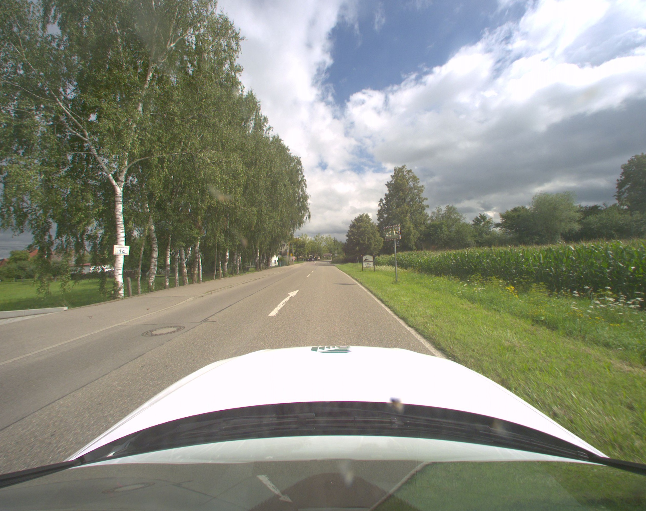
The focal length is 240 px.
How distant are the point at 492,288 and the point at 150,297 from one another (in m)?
13.5

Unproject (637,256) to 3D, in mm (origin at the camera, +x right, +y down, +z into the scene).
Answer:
(8830, 60, 6875)

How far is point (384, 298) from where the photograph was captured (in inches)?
316

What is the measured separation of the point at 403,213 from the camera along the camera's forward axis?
5887cm

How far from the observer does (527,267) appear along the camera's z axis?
10190 mm

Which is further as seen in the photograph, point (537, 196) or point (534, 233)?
point (534, 233)

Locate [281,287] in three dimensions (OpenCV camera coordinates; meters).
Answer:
(-2.38, 1.68, 12.38)

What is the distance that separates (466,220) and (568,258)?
191 feet

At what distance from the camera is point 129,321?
6059 mm

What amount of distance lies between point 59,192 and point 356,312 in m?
12.2

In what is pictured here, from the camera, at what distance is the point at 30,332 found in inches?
202

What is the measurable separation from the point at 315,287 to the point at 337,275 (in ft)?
26.4

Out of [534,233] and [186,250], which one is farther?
[534,233]

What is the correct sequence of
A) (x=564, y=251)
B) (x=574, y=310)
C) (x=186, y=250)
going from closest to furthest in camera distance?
(x=574, y=310)
(x=564, y=251)
(x=186, y=250)

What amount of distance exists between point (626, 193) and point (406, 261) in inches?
2598

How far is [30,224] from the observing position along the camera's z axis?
904cm

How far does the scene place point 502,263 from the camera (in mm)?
11576

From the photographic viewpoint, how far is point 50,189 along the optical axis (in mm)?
8933

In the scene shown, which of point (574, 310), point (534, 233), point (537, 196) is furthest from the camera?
point (534, 233)

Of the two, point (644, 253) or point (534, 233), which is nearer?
point (644, 253)

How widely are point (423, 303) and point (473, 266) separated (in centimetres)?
895

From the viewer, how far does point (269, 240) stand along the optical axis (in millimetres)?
29343

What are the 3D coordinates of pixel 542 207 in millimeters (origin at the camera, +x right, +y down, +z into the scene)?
(42641, -9073, 47835)
